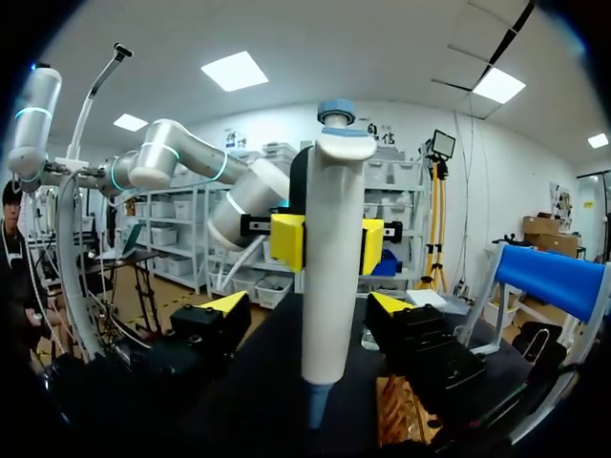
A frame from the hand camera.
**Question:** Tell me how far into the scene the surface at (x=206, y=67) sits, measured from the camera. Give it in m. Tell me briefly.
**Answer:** The surface at (x=206, y=67) is at a depth of 1.45m.

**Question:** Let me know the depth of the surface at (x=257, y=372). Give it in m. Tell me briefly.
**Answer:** Along the camera's viewing axis, the surface at (x=257, y=372) is 0.30m out.

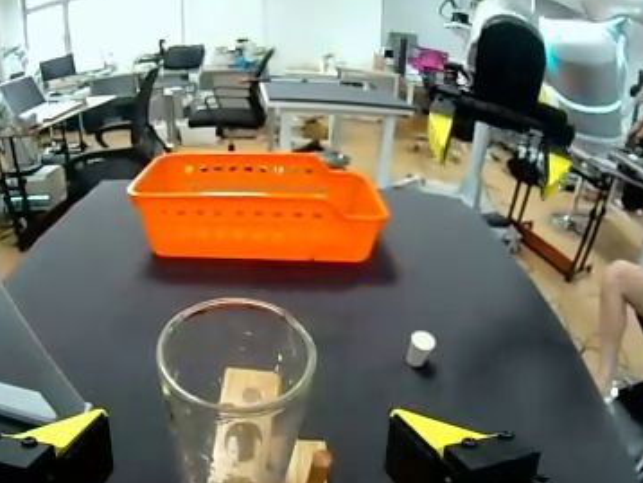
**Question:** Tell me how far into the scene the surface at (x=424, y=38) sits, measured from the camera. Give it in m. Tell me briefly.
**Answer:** The surface at (x=424, y=38) is at a depth of 4.68m.

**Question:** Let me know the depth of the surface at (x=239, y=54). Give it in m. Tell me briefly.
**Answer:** Along the camera's viewing axis, the surface at (x=239, y=54) is 3.58m out.

